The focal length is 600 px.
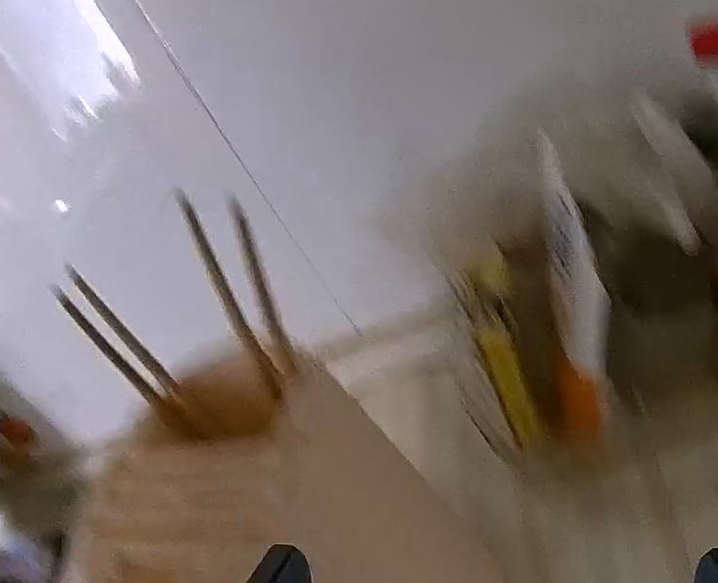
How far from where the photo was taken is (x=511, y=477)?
0.383m

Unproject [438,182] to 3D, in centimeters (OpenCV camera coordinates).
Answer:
(5.1, -7.4, 39.5)

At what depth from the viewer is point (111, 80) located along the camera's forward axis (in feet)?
1.198

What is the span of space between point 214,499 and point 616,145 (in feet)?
0.986

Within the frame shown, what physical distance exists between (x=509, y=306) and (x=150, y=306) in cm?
31.4

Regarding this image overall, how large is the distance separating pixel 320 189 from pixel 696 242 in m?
0.247

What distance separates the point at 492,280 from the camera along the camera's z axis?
0.328 m

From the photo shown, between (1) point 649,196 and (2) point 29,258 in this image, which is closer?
(1) point 649,196

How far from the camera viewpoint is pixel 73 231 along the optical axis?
444 millimetres

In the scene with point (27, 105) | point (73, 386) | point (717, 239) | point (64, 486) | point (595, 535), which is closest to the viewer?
point (717, 239)

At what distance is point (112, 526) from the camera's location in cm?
23.9

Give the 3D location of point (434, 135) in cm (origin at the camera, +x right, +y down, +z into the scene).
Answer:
(4.6, -10.3, 38.4)

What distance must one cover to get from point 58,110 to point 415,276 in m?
0.303

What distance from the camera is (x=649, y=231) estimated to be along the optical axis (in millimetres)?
308

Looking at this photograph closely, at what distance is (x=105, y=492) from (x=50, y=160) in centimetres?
26.6

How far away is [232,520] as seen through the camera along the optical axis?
20.4cm

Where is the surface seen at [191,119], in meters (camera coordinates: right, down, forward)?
(-0.117, -0.118, 0.385)

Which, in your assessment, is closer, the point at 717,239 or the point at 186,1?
the point at 717,239

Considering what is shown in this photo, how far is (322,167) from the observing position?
40.5cm

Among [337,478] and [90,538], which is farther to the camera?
[90,538]

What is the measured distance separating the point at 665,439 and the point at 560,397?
3.48 inches

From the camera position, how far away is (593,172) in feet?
1.116

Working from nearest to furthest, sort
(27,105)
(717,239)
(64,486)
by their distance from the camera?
(717,239) → (27,105) → (64,486)
